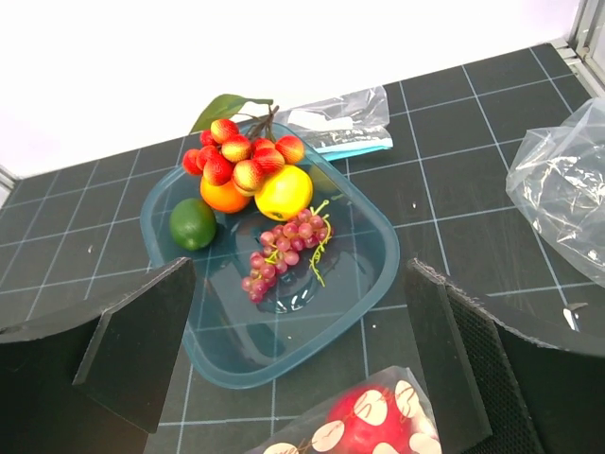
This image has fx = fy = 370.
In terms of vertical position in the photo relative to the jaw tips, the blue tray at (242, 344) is further down.
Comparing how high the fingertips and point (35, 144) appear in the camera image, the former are lower.
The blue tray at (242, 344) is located 332 mm from the end effector's fingertips.
